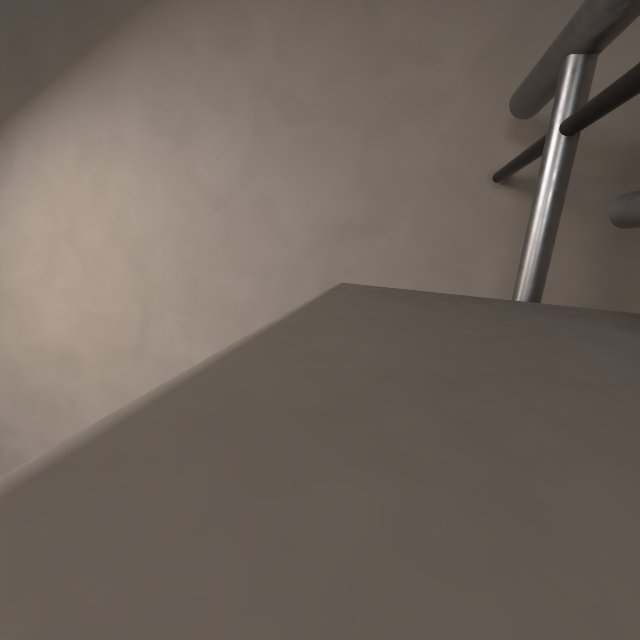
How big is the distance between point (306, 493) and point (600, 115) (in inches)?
41.51

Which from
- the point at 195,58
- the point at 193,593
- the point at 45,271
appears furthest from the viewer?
the point at 45,271

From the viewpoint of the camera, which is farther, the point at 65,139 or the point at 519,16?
the point at 65,139

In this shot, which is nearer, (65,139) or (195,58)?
(195,58)

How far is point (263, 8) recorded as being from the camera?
5.143 ft

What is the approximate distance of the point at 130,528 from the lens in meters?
0.113

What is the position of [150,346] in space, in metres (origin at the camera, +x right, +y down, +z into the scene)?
(-1.085, 0.170, 2.096)

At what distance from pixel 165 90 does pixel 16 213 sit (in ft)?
4.279

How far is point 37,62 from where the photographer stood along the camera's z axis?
1.869 m

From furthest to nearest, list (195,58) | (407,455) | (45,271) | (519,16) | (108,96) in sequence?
(45,271)
(108,96)
(195,58)
(519,16)
(407,455)

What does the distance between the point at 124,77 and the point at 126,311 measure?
131.0cm

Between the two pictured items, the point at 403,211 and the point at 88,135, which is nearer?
the point at 403,211

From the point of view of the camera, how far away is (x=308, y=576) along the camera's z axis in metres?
0.102

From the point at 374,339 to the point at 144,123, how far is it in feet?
6.829

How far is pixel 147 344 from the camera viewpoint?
2.097 meters

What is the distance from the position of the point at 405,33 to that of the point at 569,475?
6.243 feet

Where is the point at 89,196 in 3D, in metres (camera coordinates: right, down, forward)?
(-1.388, -0.744, 1.971)

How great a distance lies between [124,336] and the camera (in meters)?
2.123

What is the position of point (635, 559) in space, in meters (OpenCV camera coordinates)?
(0.113, 0.086, 0.118)

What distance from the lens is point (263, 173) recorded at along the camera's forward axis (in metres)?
1.724

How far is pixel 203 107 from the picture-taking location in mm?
1722

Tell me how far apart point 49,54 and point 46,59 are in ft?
0.111

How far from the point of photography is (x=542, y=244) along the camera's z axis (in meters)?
0.961
